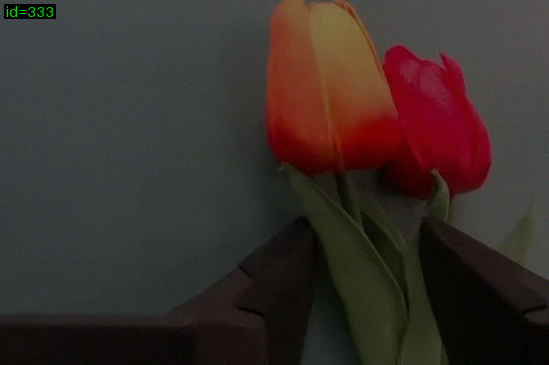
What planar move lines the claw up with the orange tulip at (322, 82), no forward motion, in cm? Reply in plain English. 1.3 cm to the left and 4.4 cm up to line up with the orange tulip at (322, 82).
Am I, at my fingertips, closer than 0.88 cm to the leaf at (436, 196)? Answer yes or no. No
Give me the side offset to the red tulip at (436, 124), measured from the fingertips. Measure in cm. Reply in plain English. Roughly 1.6 cm to the right for the red tulip at (436, 124).
